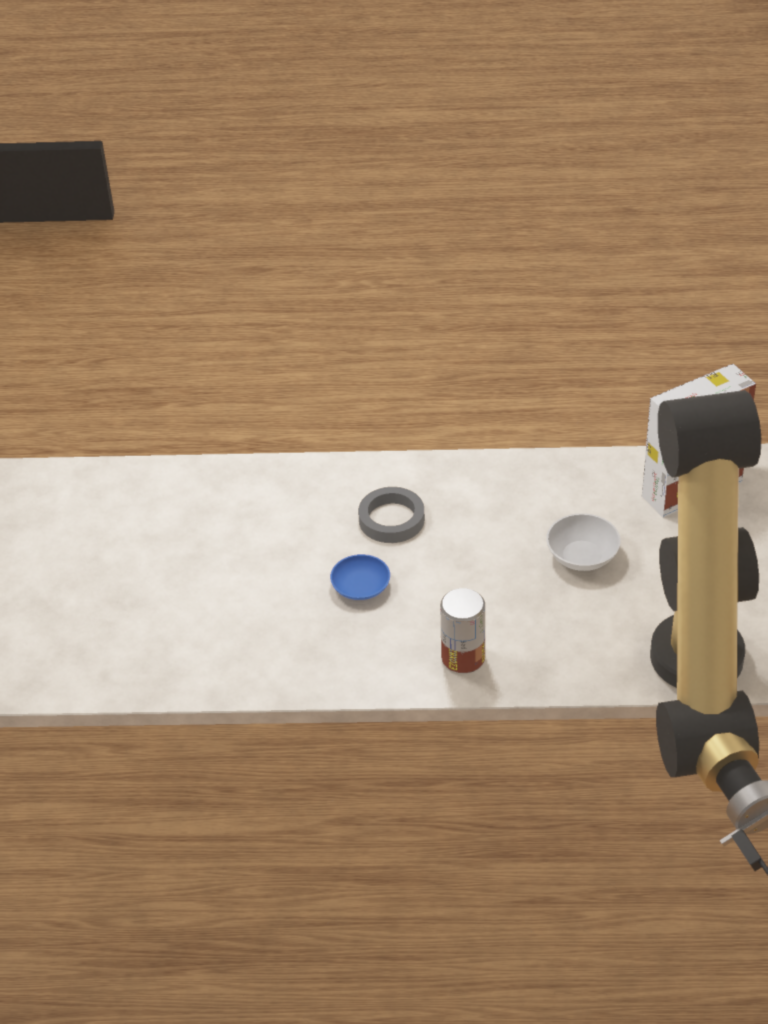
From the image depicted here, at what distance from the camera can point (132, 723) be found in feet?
8.42

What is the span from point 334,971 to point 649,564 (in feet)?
2.89

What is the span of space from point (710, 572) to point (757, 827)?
0.34 meters

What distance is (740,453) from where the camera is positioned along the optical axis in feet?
7.61

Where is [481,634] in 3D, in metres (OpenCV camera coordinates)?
(0.142, 0.179, 2.534)

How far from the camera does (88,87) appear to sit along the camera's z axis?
5.06m

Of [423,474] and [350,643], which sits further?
[423,474]

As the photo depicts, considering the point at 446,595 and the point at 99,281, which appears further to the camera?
the point at 99,281

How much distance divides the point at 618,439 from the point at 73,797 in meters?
1.45

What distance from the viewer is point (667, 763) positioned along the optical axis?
7.814ft

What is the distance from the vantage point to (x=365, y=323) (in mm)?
4207

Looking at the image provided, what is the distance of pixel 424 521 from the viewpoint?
2.81m

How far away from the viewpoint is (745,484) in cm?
284.9

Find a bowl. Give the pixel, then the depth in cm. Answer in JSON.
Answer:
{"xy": [583, 541], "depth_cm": 276.3}

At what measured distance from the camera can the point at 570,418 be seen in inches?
154.65

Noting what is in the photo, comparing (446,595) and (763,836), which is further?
(763,836)

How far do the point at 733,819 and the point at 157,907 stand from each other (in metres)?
1.19

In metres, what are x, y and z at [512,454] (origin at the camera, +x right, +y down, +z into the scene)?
(0.216, -0.097, 2.923)
